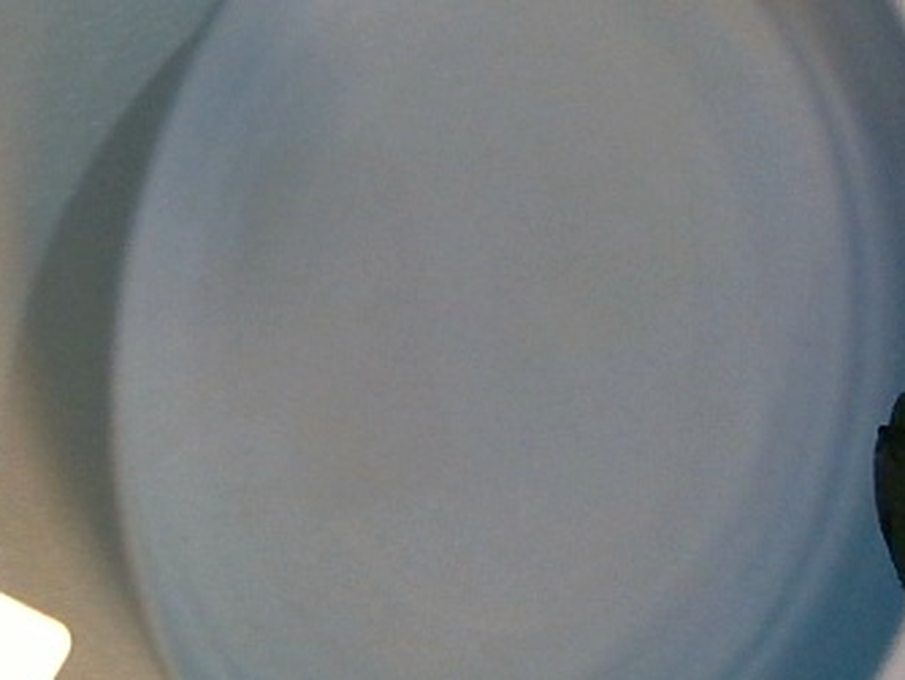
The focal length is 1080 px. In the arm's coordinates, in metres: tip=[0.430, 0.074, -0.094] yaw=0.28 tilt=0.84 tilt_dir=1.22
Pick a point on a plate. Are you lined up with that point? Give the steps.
Plate: at (543, 253)
Spot straight below the gripper: (92, 370)
Offset right in the picture ~ 0.084 m
Offset up in the picture ~ 0.022 m
Picture right, in the arm's axes = (cos(yaw), sin(yaw)) = (cos(0.28), sin(0.28)) = (0.961, 0.276)
Picture up, in the arm's axes = (-sin(yaw), cos(yaw)) = (-0.276, 0.961)
Move = offset right * picture right + offset up * picture up = 0.084 * (0.961, 0.276) + 0.022 * (-0.276, 0.961) = (0.075, 0.044) m
Goal = tip + move = (0.430, 0.074) + (0.075, 0.044) = (0.505, 0.118) m
Distance to move = sqrt(0.075**2 + 0.044**2) = 0.087 m
Lined up (within 0.02 m)? 0.087 >= 0.02, so no
